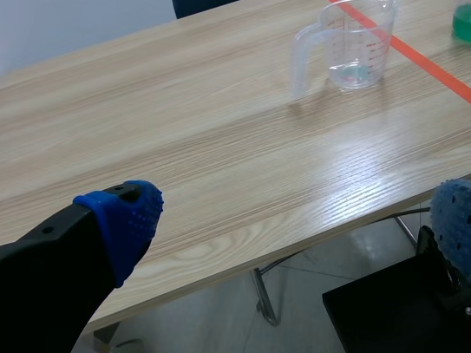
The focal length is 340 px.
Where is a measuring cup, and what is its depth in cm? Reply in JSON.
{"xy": [349, 21], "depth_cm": 44.1}
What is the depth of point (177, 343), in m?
1.00
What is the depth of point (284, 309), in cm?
100.7
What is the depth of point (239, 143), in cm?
41.0
